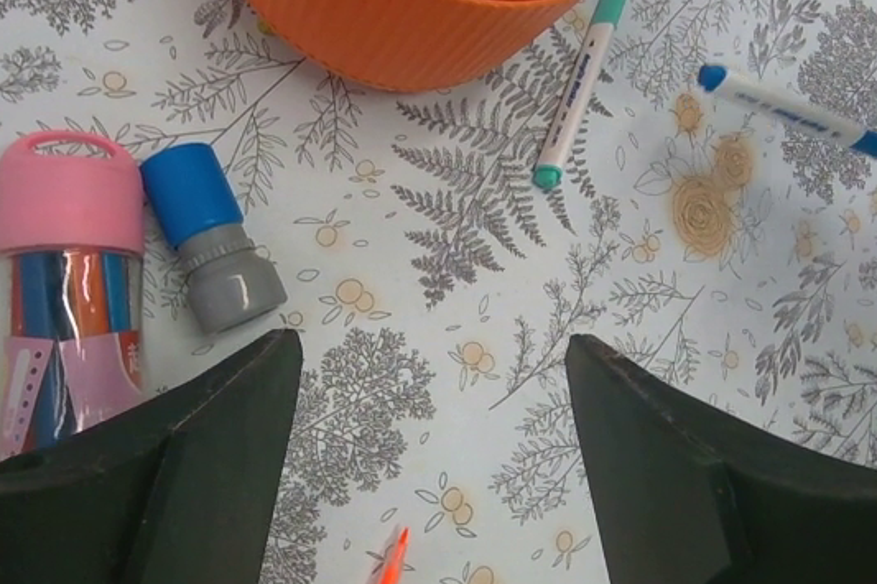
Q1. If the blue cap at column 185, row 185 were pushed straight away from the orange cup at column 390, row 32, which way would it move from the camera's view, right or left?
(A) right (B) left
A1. B

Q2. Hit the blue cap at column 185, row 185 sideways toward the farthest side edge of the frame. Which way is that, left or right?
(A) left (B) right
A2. B

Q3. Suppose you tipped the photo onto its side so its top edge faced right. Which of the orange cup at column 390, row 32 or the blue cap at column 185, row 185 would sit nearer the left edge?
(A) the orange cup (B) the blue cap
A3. B

